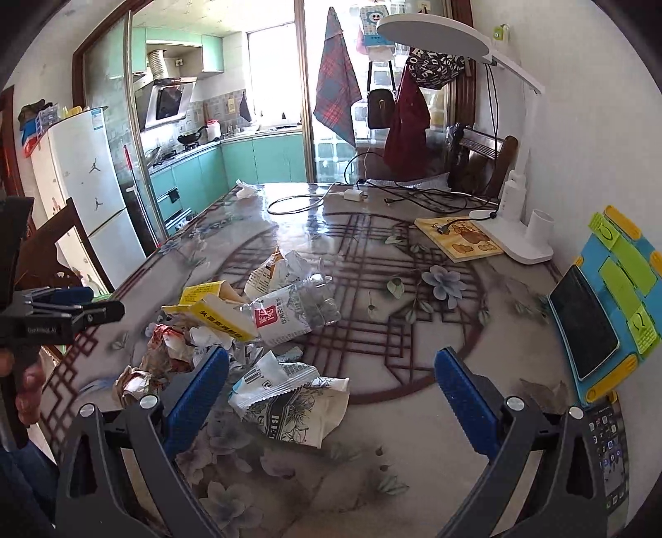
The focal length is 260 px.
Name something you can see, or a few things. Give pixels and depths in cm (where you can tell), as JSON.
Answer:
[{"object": "white charger", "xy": [354, 195], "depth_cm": 60.9}, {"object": "yellow carton", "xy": [211, 311], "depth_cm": 21.7}, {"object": "yellow booklet", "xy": [459, 240], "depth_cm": 44.0}, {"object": "white desk lamp", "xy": [509, 232], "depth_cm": 43.8}, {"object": "white packet", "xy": [271, 376], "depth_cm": 18.6}, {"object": "blue-yellow stand", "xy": [585, 260]}]

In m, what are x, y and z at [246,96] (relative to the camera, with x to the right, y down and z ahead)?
(-1.080, -2.306, 2.471)

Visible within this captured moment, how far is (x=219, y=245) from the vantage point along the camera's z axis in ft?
1.575

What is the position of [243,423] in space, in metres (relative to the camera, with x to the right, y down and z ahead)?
(-0.086, 0.141, 0.209)

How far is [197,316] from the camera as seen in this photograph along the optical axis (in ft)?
0.729

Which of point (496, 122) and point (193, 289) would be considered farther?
point (496, 122)

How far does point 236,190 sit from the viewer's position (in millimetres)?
751

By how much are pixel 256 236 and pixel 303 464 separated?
423mm

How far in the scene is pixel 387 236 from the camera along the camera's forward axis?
1.535 ft

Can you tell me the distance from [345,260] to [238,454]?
32.1cm

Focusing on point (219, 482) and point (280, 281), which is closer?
point (219, 482)

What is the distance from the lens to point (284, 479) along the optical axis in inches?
6.56

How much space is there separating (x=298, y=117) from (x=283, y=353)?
121.11 inches

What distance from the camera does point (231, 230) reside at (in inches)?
20.89

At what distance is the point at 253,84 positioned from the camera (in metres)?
2.378

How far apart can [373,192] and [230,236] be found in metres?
0.389

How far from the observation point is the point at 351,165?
116.3cm

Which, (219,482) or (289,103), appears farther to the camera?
(289,103)
